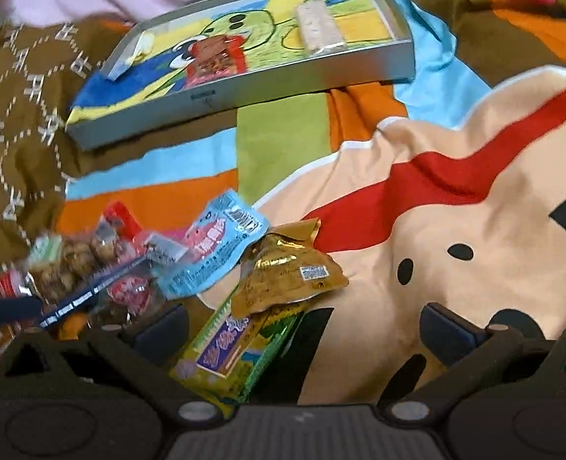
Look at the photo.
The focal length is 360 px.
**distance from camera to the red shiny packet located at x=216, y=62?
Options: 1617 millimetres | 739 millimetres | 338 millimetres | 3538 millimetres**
338 millimetres

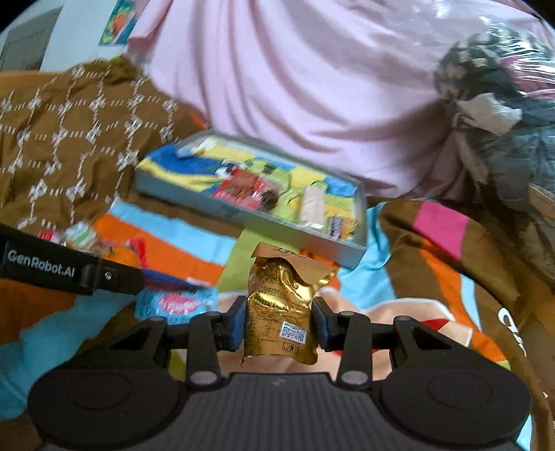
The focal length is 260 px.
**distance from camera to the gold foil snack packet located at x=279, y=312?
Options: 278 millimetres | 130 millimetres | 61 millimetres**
130 millimetres

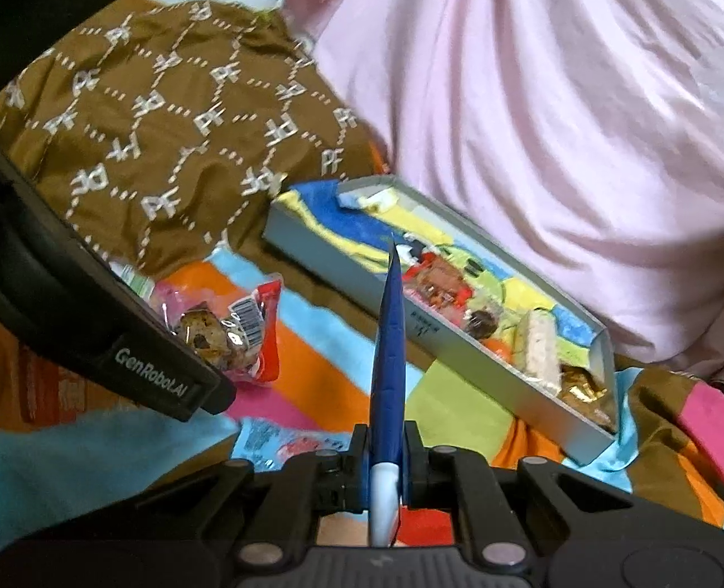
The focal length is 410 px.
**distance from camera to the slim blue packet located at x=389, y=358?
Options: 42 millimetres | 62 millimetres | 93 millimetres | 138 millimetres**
138 millimetres

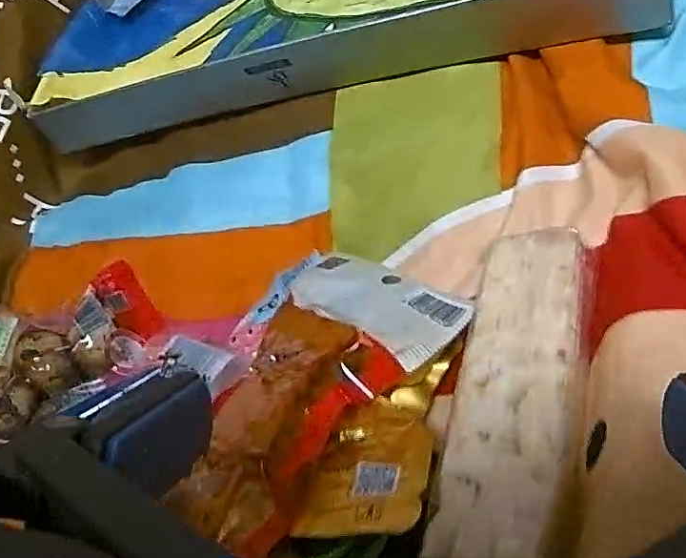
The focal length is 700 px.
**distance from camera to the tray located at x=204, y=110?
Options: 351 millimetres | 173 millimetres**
351 millimetres

